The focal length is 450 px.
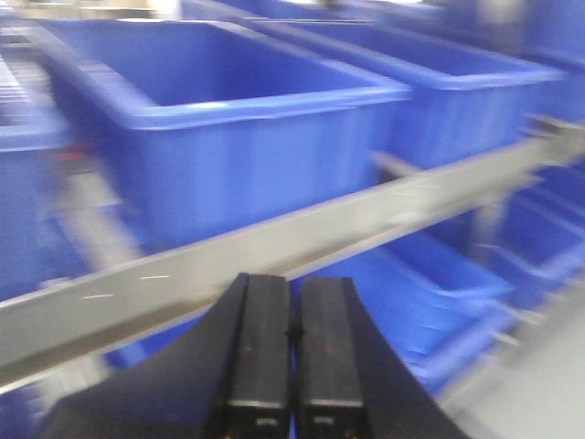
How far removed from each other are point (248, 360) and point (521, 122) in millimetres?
929

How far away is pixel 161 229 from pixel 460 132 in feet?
1.625

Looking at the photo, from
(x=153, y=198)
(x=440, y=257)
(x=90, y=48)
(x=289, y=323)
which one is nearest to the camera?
(x=289, y=323)

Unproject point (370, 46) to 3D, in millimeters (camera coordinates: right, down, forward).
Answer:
(206, -359, 1050)

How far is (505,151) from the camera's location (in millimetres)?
842

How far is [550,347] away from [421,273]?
723 mm

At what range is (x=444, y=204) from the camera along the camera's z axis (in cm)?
78.1

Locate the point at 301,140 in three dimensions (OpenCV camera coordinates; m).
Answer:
(0.023, -0.072, 0.537)

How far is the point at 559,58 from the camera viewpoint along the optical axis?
3.055 ft

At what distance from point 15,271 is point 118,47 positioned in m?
0.482

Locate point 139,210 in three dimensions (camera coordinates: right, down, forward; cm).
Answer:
(-15.3, 1.1, 48.5)

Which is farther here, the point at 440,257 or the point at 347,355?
the point at 440,257

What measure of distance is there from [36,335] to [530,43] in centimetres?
103.7

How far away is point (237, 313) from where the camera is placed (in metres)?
0.102

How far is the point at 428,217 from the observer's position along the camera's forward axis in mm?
761

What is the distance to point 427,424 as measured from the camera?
0.217 feet

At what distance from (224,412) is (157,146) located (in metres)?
0.376

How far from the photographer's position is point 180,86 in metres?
0.899

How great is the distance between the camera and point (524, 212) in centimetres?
138.8

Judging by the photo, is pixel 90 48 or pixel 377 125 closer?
pixel 377 125

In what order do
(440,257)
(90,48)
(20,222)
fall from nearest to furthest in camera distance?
(20,222), (90,48), (440,257)

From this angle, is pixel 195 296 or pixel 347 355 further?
pixel 195 296

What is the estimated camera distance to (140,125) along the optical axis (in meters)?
0.420
